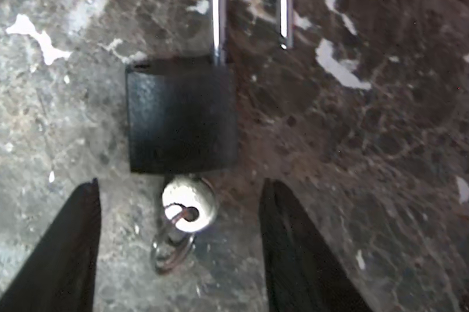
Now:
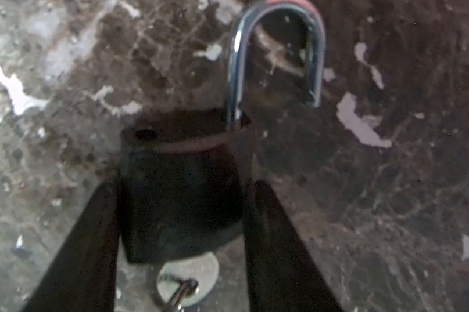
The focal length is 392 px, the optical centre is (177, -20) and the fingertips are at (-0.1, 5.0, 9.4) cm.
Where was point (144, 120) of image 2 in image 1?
[149, 67]
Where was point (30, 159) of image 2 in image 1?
[58, 103]
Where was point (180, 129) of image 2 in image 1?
[171, 65]
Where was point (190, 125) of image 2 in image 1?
[180, 63]
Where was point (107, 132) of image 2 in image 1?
[119, 77]
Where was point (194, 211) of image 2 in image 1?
[183, 132]
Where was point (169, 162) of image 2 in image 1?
[158, 88]
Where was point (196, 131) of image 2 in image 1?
[183, 67]
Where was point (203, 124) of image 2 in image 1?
[192, 63]
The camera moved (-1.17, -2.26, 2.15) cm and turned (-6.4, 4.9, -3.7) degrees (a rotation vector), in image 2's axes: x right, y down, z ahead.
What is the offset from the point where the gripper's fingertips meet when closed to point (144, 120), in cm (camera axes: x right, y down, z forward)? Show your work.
Match in image 1: (149, 67)
Lens distortion: small
Corrected for the turn = (149, 67) rotated by (6.4, -4.9, 3.7) degrees = (112, 20)
Shift in y = 20 - 120 = -100 px
Pixels from centre = 20 - (-20) = 40 px
Depth = (focal length * move down - pixels from centre * move ahead) / shift = (392 * (-2.26) - 40 * 2.15) / (-100) = (-885.92 - 86) / (-100) = -971.92 / (-100) = 9.7 cm
Right of the camera: about -0.8 cm
Down from the camera: about 3.2 cm
From the fingertips = (right, down, depth) - fingertips = (-0.8, 3.2, 9.7) - (-0.1, 5.0, 9.4) = (-0.7, -1.8, 0.3) cm
Is that point where the fingertips would close? maybe
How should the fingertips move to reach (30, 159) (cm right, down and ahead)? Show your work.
Match in image 1: (58, 103)
Lens distortion: small
Corrected for the turn = (58, 103) rotated by (6.4, -4.9, 3.7) degrees = (18, 50)
Shift in y = 50 - 159 = -109 px
Pixels from centre = 50 - (-20) = 70 px
Depth = (focal length * move down - pixels from centre * move ahead) / shift = (392 * (-2.26) - 70 * 2.15) / (-109) = (-885.92 - 150.5) / (-109) = -1036.42 / (-109) = 9.5 cm
Right of the camera: about -3.6 cm
Down from the camera: about 4.1 cm
From the fingertips = (right, down, depth) - fingertips = (-3.6, 4.1, 9.5) - (-0.1, 5.0, 9.4) = (-3.5, -0.9, 0.1) cm
Is that point where the fingertips would close? maybe
